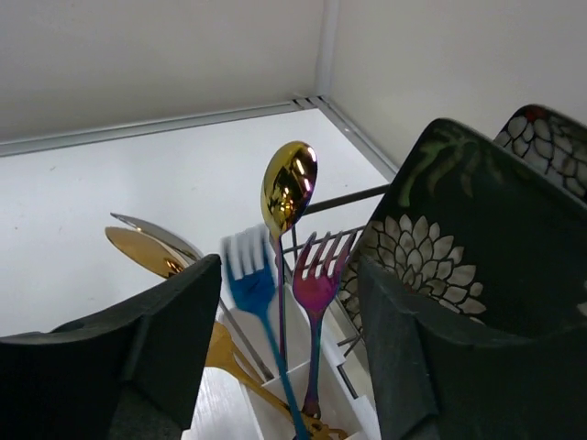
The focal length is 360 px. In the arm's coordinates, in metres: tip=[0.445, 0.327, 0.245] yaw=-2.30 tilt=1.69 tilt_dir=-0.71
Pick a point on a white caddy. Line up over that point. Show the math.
White caddy: pixel (266, 412)
Spot straight below the gripper: (270, 373)
Error right in the image ≈ -0.001 m
Error up in the image ≈ -0.025 m
Image right, in the arm's axes = (cos(yaw), sin(yaw)) = (cos(-2.30), sin(-2.30)) = (-0.666, -0.746)
Image up, in the arm's axes = (-sin(yaw), cos(yaw)) = (0.746, -0.666)
Move = error right * image right + error up * image up = -0.001 * (-0.666, -0.746) + (-0.025) * (0.746, -0.666) = (-0.018, 0.017) m
Goal = tip + move = (0.445, 0.327) + (-0.018, 0.017) = (0.427, 0.344) m
Distance to move = sqrt((-0.018)^2 + 0.017^2) = 0.025 m
Lined up before the move (within 0.02 m)? 0.025 >= 0.02, so no
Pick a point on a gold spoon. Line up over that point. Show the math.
Gold spoon: pixel (289, 188)
Spot straight below the gripper: (270, 373)
Error right in the image ≈ 0.000 m
Error up in the image ≈ 0.069 m
Image right, in the arm's axes = (cos(yaw), sin(yaw)) = (cos(-2.30), sin(-2.30)) = (-0.666, -0.746)
Image up, in the arm's axes = (-sin(yaw), cos(yaw)) = (0.746, -0.666)
Move = error right * image right + error up * image up = 0.000 * (-0.666, -0.746) + 0.069 * (0.746, -0.666) = (0.051, -0.046) m
Goal = tip + move = (0.445, 0.327) + (0.051, -0.046) = (0.496, 0.281) m
Distance to move = sqrt(0.051^2 + (-0.046)^2) = 0.069 m
Lined up before the move (within 0.02 m)? 0.069 >= 0.02, so no
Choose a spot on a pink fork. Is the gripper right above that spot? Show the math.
Pink fork: pixel (314, 277)
Spot straight below the gripper: (270, 373)
Error right in the image ≈ 0.017 m
Error up in the image ≈ 0.022 m
Image right, in the arm's axes = (cos(yaw), sin(yaw)) = (cos(-2.30), sin(-2.30)) = (-0.666, -0.746)
Image up, in the arm's axes = (-sin(yaw), cos(yaw)) = (0.746, -0.666)
Move = error right * image right + error up * image up = 0.017 * (-0.666, -0.746) + 0.022 * (0.746, -0.666) = (0.005, -0.027) m
Goal = tip + move = (0.445, 0.327) + (0.005, -0.027) = (0.450, 0.300) m
Distance to move = sqrt(0.005^2 + (-0.027)^2) = 0.027 m
Lined up (within 0.02 m)? 0.027 >= 0.02, so no
